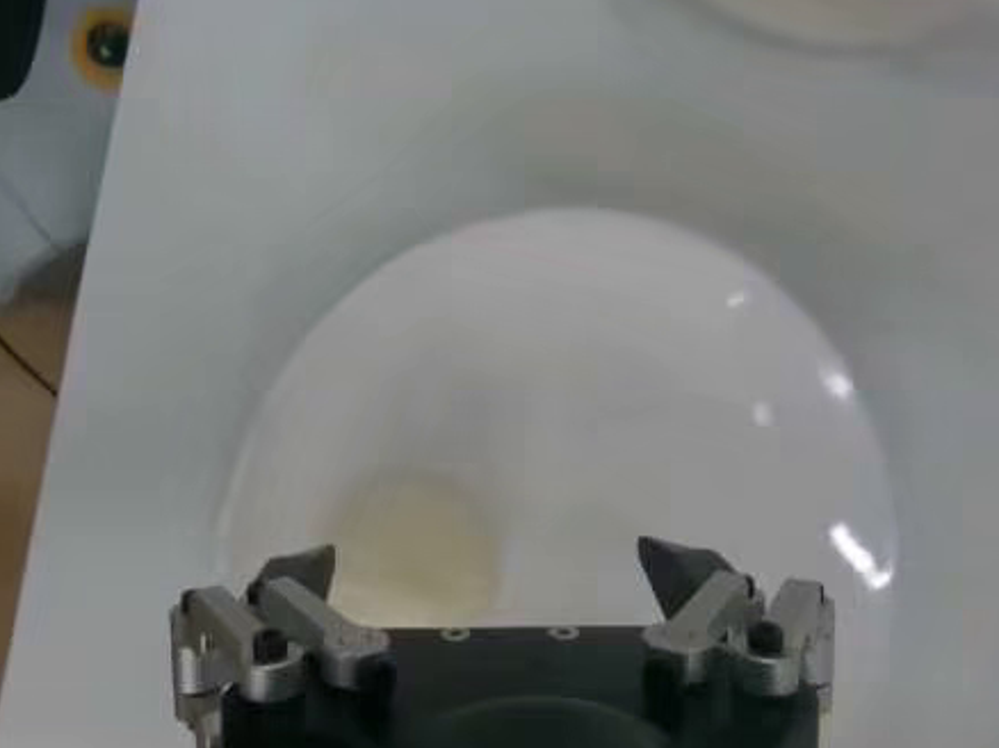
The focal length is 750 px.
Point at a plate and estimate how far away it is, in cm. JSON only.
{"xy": [637, 384], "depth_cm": 35.3}
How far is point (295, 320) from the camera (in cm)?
33.4
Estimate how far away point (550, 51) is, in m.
0.352
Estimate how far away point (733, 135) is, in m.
0.368
